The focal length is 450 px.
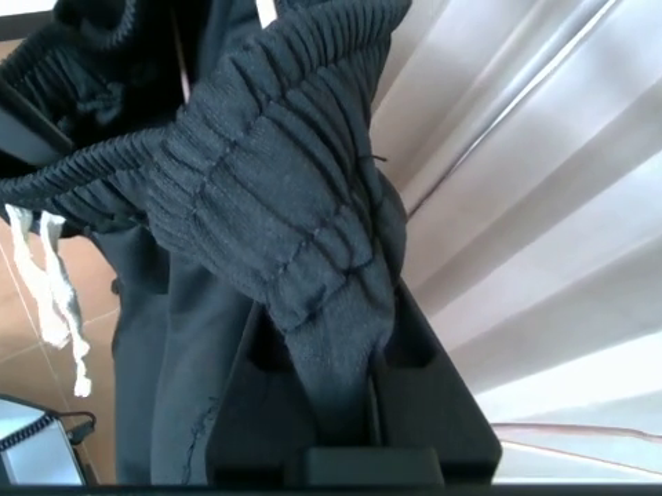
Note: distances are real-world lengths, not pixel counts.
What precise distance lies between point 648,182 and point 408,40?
0.453 meters

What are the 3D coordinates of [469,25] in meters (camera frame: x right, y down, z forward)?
(0.221, -0.359, 0.734)

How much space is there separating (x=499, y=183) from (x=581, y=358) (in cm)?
34.0

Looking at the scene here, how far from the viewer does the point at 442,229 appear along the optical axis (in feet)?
3.144

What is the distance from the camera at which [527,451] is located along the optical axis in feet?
3.419

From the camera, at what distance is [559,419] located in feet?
3.049

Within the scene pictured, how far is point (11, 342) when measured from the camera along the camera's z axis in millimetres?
995

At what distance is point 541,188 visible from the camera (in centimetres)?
75.2

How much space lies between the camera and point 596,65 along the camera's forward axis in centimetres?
62.4

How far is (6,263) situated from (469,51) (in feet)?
3.835

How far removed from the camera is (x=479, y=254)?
905 mm

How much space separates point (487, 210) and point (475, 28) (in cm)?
31.3

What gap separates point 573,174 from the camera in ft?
2.308

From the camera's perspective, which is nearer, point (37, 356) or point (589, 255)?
point (589, 255)

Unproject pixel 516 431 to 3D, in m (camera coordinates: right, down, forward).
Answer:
(0.418, 0.419, 1.047)

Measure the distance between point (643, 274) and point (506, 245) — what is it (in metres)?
0.215

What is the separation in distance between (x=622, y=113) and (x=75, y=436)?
1042mm

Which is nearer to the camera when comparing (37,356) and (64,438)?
(64,438)

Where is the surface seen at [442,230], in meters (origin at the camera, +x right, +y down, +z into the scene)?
(0.229, -0.036, 0.960)

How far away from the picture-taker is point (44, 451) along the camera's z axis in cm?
73.9
